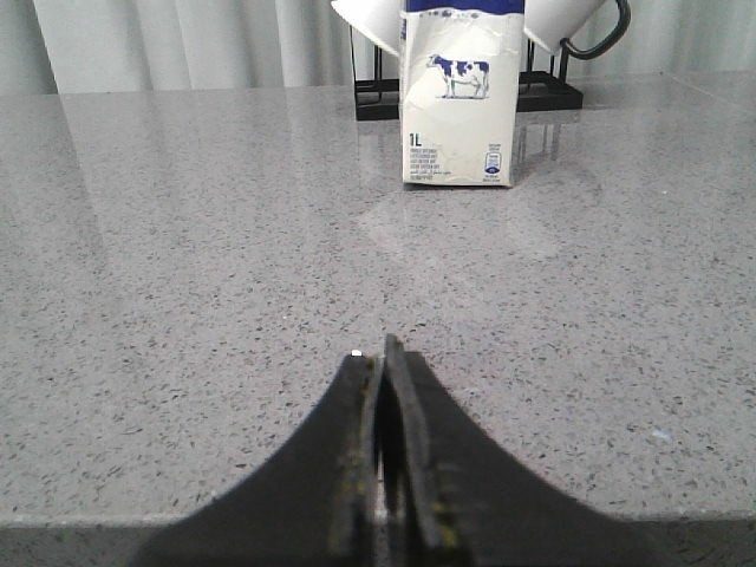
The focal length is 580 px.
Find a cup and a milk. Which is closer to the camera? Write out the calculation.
Cup: pixel (373, 18), depth ≈ 50.1 cm
Milk: pixel (461, 44), depth ≈ 35.2 cm
Compare the depths: 35.2 < 50.1
Closer: milk
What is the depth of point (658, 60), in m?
0.74
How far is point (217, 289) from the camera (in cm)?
28.9
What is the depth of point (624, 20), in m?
0.52
